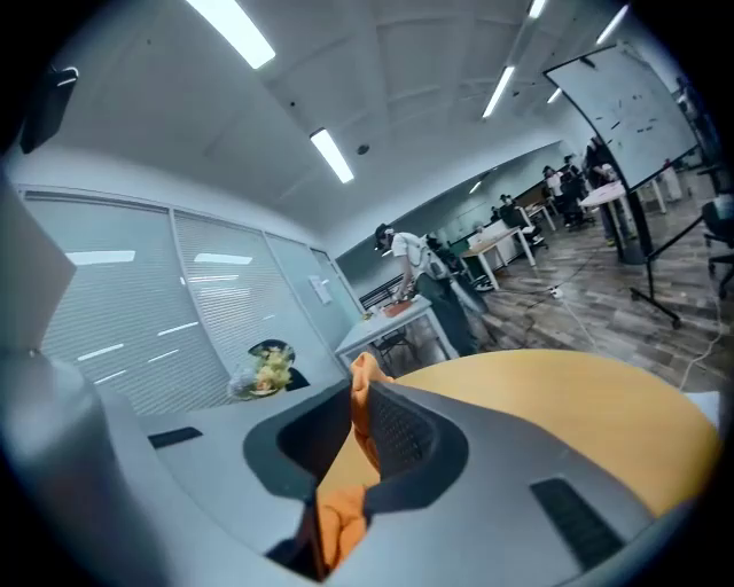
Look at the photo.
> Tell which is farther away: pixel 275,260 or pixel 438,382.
pixel 275,260
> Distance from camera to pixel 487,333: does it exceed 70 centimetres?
yes
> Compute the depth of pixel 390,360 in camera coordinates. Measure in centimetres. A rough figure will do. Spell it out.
two hundred forty-eight centimetres
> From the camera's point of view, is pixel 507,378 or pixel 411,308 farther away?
pixel 411,308
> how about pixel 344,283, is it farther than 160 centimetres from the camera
yes
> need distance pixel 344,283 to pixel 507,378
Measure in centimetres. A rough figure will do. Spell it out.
three hundred fifty-three centimetres
